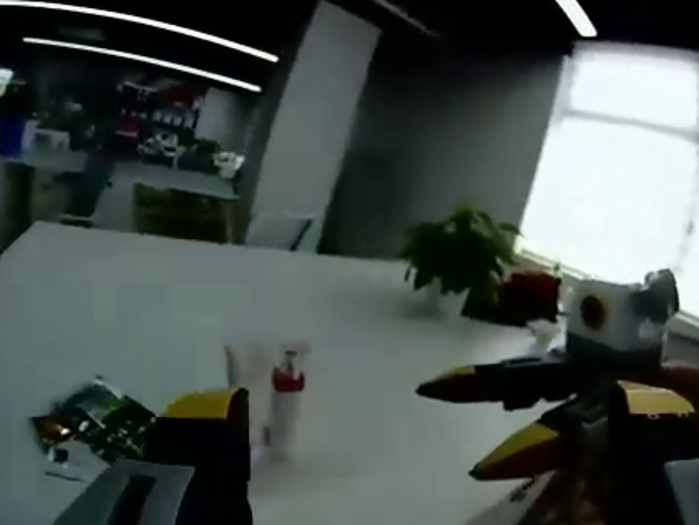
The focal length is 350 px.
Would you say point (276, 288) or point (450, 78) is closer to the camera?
point (276, 288)

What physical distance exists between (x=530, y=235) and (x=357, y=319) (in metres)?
1.83

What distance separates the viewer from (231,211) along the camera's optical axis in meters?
3.17

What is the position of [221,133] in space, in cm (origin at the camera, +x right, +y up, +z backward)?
(-227.9, 213.2, -550.7)

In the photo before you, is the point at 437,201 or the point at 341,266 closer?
the point at 341,266

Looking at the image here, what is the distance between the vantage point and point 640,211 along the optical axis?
1589 millimetres

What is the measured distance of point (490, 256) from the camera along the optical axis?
3.332 ft

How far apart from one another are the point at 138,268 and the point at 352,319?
60.9 cm

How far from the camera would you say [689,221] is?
130.9 cm

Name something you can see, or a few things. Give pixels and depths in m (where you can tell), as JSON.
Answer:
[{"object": "white table", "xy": [100, 298]}, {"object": "red collar", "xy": [288, 382], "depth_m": 0.386}, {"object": "green packet", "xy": [100, 417]}, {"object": "white tube", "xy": [246, 372], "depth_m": 0.352}, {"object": "potted plant", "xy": [462, 248], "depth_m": 1.048}]

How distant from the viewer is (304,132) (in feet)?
9.16

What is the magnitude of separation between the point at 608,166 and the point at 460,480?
7.273 ft

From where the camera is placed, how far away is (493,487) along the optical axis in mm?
405

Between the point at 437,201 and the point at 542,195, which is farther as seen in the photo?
the point at 437,201

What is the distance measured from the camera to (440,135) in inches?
113.55

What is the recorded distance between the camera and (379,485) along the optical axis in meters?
0.40

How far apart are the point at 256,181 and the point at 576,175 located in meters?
2.46

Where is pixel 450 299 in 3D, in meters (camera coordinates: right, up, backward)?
(0.319, -0.121, -1.082)
